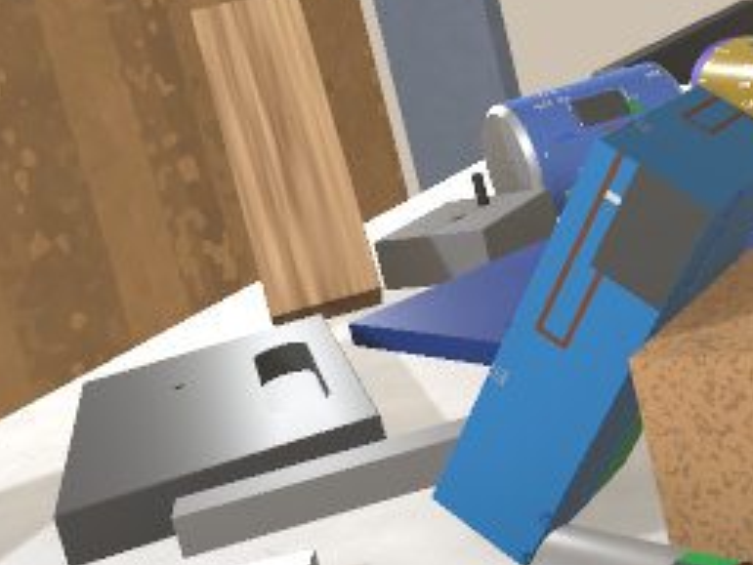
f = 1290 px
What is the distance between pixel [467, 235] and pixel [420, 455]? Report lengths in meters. 0.25 metres
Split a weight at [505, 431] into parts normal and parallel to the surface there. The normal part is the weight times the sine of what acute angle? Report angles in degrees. 0°
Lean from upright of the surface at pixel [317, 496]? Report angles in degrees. 1°
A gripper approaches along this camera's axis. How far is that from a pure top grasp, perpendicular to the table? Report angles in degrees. 77°
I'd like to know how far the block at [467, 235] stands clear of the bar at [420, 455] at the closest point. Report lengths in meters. 0.23 metres
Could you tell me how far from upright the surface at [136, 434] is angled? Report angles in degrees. 90°
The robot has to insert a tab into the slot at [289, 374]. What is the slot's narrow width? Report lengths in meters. 0.02 metres
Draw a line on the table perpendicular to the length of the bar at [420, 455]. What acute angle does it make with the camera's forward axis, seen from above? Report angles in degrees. 4°
